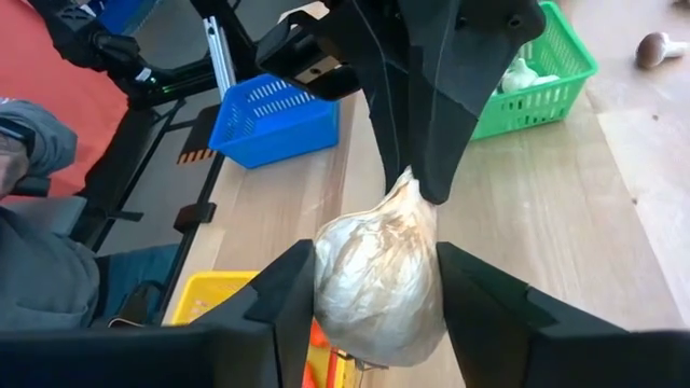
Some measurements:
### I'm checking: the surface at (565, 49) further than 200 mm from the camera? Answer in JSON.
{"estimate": true}

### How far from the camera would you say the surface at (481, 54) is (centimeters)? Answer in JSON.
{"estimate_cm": 13}

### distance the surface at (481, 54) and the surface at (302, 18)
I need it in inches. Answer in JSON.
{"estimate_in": 3}

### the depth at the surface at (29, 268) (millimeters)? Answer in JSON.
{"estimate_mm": 497}

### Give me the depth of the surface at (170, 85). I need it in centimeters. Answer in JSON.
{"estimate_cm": 64}

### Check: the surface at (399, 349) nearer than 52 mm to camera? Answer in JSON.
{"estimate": false}

